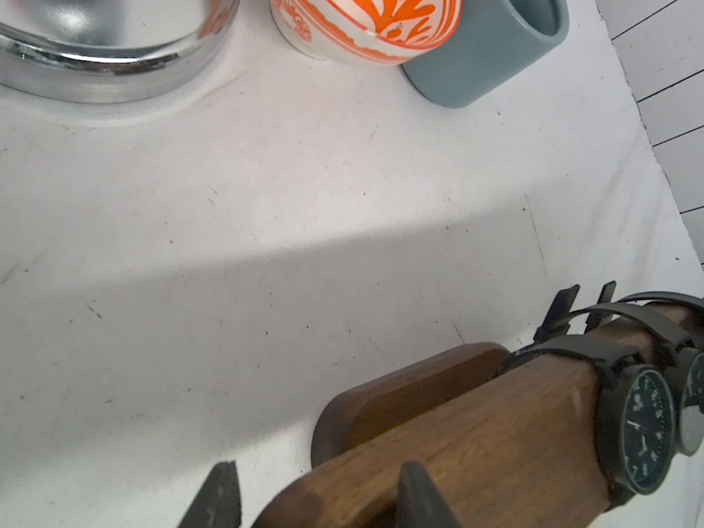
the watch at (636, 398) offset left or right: 4.2 inches to the right
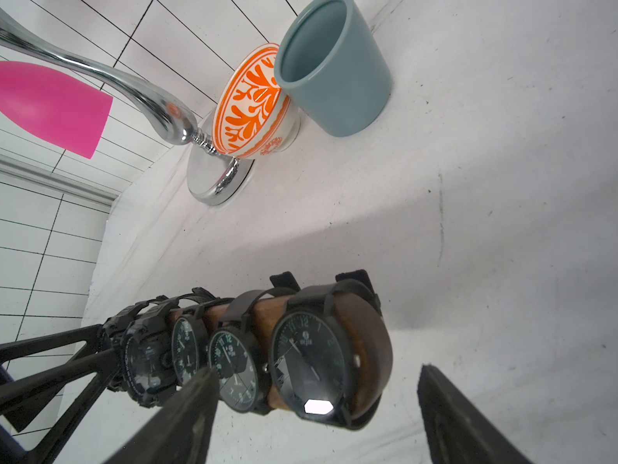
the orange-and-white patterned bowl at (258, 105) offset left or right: 2.9 inches to the left
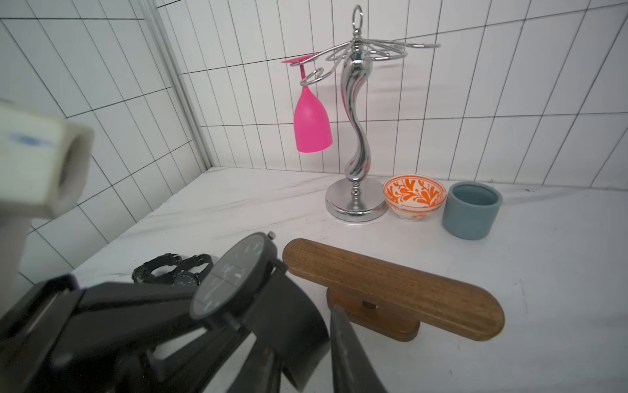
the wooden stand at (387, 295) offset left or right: 3.8 inches to the right
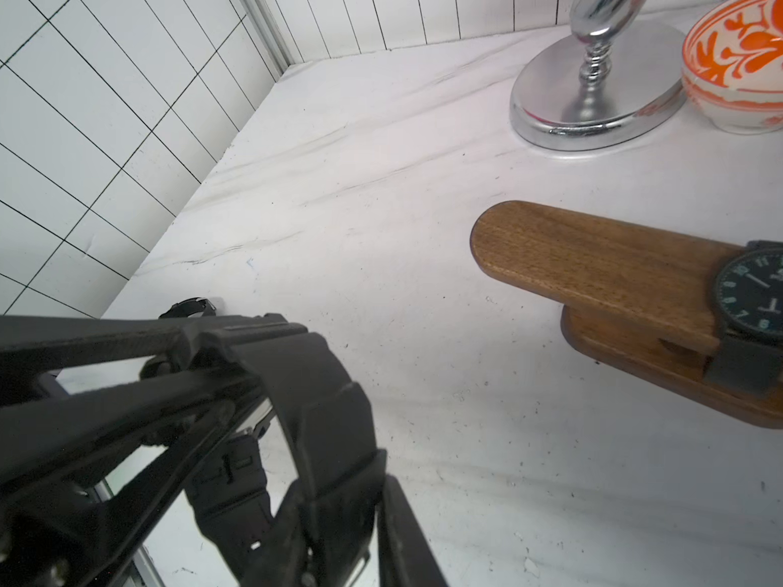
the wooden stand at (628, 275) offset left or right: 8.2 inches to the right
